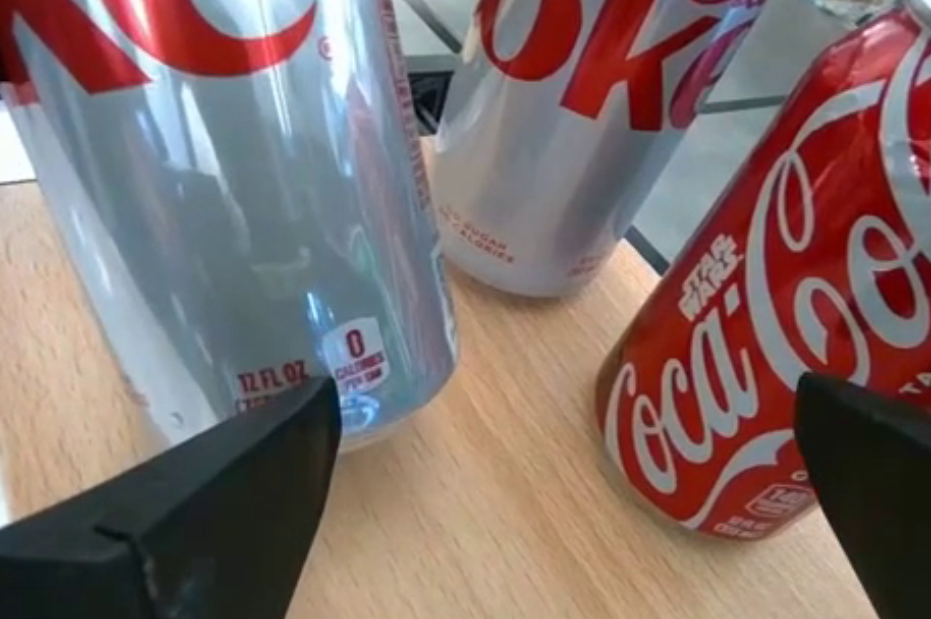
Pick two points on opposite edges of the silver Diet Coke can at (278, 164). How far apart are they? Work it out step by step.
Real span ≈ 6.0 cm
Edges: (52, 209), (416, 138)
Span in the image = √((416 − 52)² + (209 − 138)²) = 371 px
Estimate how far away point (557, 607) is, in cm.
14.8
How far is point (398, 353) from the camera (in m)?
0.119
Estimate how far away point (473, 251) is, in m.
0.203
